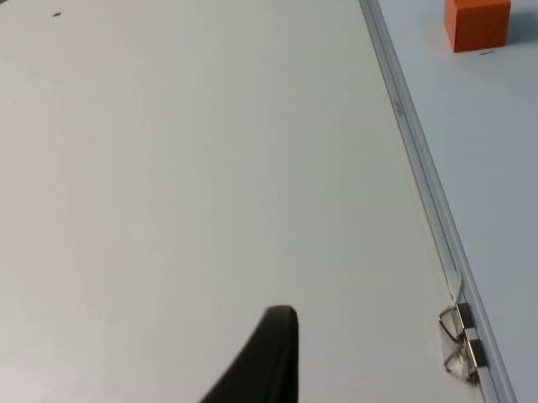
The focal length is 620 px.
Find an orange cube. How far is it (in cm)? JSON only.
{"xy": [478, 3], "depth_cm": 56.5}
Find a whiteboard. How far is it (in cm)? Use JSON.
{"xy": [534, 125], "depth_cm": 53.4}
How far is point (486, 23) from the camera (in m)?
0.58
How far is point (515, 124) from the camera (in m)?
0.54
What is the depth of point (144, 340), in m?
0.43
